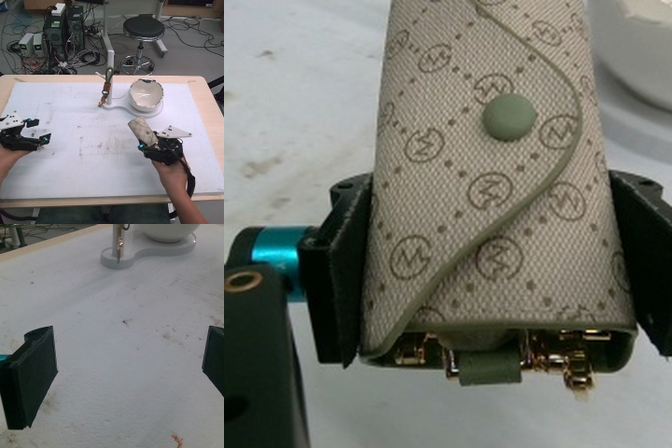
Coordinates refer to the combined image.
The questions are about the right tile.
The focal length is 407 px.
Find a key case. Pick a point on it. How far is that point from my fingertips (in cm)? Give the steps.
Where the fingertips would meet: pixel (490, 247), depth ≈ 11.2 cm
Key case: pixel (493, 187), depth ≈ 8.7 cm
Ahead = object depth - fingertip depth = 8.7 - 11.2 = -2.5 cm
Right of the fingertips ≈ -0.1 cm
Down from the fingertips ≈ -1.4 cm
Straight-line distance = √(ahead² + right² + down²) = √((-2.5)² + (-0.1)² + (-1.4)²) = 2.9 cm
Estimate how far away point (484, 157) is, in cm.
9.0
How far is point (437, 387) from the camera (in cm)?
15.4
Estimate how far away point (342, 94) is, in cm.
26.0
